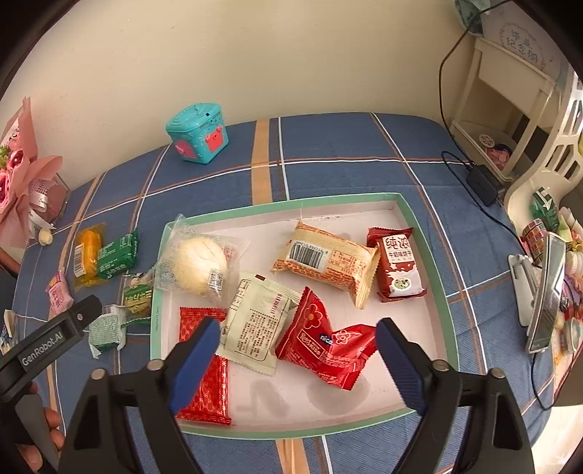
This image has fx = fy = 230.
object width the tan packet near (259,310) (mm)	51
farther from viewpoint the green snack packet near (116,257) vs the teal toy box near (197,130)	teal toy box
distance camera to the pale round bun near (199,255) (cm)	20.2
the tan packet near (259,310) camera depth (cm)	19.5
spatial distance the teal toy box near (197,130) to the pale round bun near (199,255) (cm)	20.7
